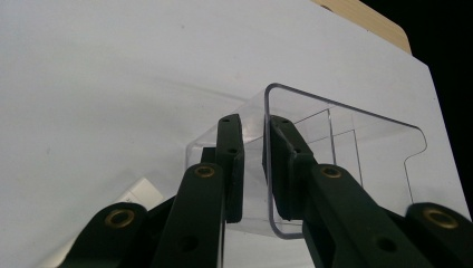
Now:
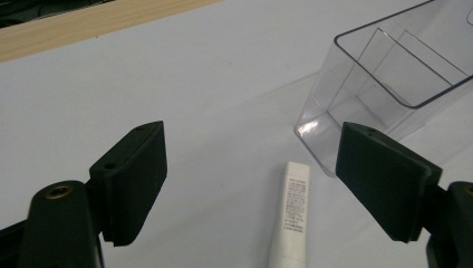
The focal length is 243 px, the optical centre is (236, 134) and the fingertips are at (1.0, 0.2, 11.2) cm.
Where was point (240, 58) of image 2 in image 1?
[197, 29]
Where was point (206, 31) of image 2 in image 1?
out of view
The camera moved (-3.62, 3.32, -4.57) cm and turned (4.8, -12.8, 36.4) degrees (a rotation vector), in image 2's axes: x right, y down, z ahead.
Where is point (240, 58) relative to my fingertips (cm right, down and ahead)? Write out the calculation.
Same point in image 1: (197, 29)
Lens distortion: small
With the camera's turn undone = (197, 29) rotated by (-4.8, 12.8, -36.4) degrees = (203, 79)
Shift in x = 203 - 240 = -37 px
Pixels from centre = 203 - 236 = -33 px
Depth = (focal length * move right - pixels from centre * move ahead) / shift = (243 * (-3.62) - (-33) * (-4.57)) / (-37) = (-879.66 - 150.81) / (-37) = -1030.47 / (-37) = 27.9 cm
Right of the camera = (x - centre x) * depth / focal length = (240 - 236) * 27.9 / 243 = 0.5 cm
Down from the camera = (y - centre y) * depth / focal length = (58 - 134) * 27.9 / 243 = -8.7 cm
From the fingertips = (right, down, depth) - fingertips = (0.5, -8.7, 27.9) - (1.0, 0.2, 11.2) = (-0.5, -8.9, 16.7) cm
Between the fingers? no
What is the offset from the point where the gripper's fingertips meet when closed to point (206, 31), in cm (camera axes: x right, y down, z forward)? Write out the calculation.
Same point in image 1: out of view, so can't triangulate
Depth: about 29.3 cm
Right of the camera = (x - centre x) * depth / focal length = (206 - 236) * 29.3 / 243 = -3.6 cm
Down from the camera = (y - centre y) * depth / focal length = (31 - 134) * 29.3 / 243 = -12.4 cm
From the fingertips = (right, down, depth) - fingertips = (-3.6, -12.4, 29.3) - (1.0, 0.2, 11.2) = (-4.6, -12.6, 18.1) cm
Between the fingers? no
